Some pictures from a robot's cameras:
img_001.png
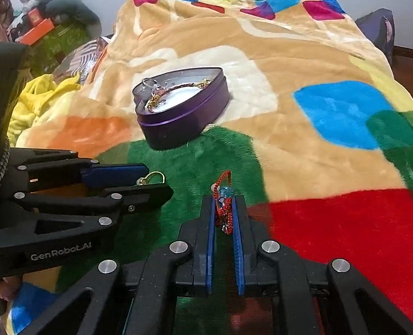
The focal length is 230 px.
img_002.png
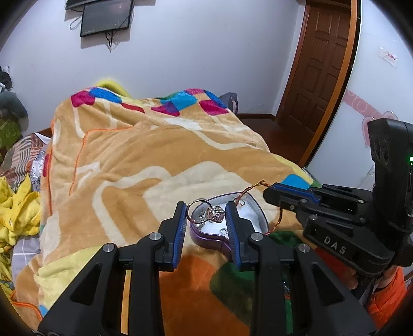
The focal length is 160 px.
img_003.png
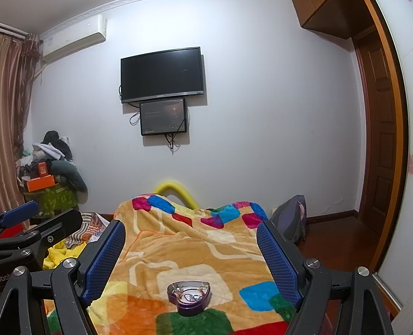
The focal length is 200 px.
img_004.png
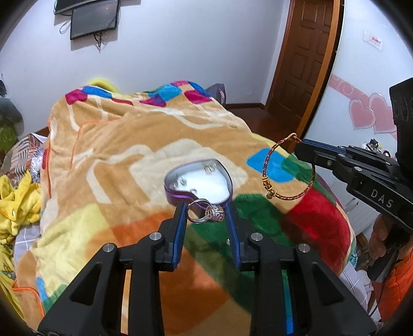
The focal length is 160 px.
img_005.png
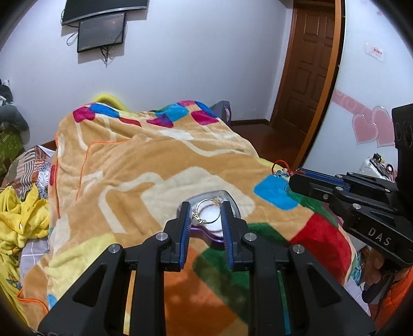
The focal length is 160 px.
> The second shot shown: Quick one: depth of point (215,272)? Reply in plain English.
Approximately 16.1 centimetres.
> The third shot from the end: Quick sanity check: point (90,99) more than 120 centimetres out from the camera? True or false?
True.
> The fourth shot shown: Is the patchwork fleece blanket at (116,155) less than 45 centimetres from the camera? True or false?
True.
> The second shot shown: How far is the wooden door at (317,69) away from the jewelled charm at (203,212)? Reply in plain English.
Close to 203.4 centimetres.
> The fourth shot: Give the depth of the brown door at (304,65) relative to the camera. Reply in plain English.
Its depth is about 131.5 centimetres.
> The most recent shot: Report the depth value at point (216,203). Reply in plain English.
I'd estimate 27.1 centimetres.
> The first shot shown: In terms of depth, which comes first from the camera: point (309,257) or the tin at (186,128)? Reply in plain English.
Point (309,257) is closest.
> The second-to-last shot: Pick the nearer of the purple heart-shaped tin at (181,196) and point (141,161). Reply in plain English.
Closer: the purple heart-shaped tin at (181,196)
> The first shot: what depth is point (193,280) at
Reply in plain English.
7.0 centimetres or so.
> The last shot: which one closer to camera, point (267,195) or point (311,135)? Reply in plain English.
Point (267,195), by the look of it.
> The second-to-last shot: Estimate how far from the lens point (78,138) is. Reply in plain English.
It's roughly 37.4 centimetres from the lens.
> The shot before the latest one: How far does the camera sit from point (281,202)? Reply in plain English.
I'd say 23.6 centimetres.
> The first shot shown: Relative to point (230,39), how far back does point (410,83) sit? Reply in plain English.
Looks like 62.7 centimetres.
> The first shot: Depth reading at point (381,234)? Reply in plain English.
Close to 10.3 centimetres.
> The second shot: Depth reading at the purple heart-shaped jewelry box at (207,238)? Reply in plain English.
The depth is 17.7 centimetres.
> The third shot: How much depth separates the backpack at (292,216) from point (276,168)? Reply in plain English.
I'd say 22.7 centimetres.
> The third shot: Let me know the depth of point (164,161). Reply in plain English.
Looks like 171.6 centimetres.
